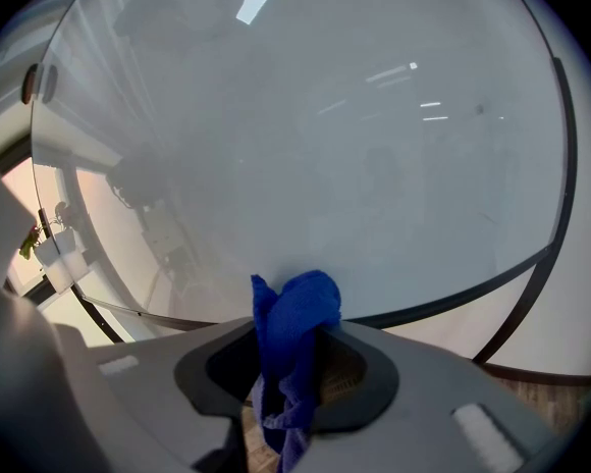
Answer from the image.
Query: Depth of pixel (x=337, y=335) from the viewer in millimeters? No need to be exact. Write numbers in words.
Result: seventy-one millimetres
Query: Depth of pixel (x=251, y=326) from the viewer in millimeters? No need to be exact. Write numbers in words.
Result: eighty-two millimetres
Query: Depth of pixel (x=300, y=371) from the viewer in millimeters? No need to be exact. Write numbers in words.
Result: seventy-six millimetres
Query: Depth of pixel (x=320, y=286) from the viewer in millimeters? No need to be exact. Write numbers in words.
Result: ninety-four millimetres
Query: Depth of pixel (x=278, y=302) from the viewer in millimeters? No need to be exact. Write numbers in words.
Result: ninety millimetres
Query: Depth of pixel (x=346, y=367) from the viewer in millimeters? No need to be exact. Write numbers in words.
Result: sixty-one millimetres
